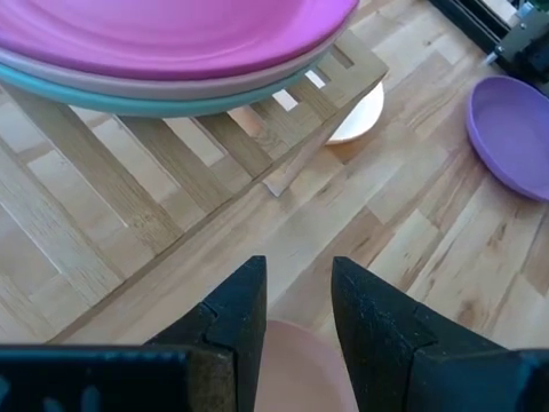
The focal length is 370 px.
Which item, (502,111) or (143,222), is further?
(502,111)

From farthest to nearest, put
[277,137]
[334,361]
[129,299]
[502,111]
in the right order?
[502,111], [334,361], [129,299], [277,137]

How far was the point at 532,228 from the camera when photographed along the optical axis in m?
0.464

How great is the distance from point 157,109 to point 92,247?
0.184ft

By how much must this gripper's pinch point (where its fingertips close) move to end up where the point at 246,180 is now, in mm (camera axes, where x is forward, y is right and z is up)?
(55, -21, 31)

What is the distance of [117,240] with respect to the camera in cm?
13.6

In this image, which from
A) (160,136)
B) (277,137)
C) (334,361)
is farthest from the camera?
(334,361)

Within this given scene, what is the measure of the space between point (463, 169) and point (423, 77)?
148 mm

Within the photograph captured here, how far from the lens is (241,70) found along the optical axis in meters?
0.137

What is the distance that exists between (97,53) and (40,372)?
0.119m

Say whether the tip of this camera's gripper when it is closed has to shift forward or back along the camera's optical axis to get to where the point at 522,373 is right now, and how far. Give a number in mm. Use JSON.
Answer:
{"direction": "back", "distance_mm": 70}

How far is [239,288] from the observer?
81 millimetres

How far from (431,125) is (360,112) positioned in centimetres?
11.4

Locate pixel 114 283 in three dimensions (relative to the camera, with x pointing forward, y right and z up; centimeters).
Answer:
(13.0, -5.7, -2.7)

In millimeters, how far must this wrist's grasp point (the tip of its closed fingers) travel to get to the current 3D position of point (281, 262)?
231

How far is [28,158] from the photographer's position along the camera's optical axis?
0.303 meters

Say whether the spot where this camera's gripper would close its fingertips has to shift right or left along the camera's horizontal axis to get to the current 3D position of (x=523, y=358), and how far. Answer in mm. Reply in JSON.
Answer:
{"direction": "right", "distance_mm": 18}

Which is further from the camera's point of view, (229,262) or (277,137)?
(229,262)

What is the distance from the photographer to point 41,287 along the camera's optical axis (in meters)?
0.122

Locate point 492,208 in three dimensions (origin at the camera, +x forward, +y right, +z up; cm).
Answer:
(45.6, 26.8, -0.4)

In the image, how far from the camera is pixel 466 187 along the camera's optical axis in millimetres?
456

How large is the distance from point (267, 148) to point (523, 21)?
677 millimetres

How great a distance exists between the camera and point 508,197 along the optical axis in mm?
474

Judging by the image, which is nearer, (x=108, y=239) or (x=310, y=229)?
(x=108, y=239)

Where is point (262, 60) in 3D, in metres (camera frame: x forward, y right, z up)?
(0.137, -0.004, 0.054)

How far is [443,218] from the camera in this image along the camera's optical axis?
16.67 inches

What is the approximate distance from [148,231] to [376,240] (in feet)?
0.940
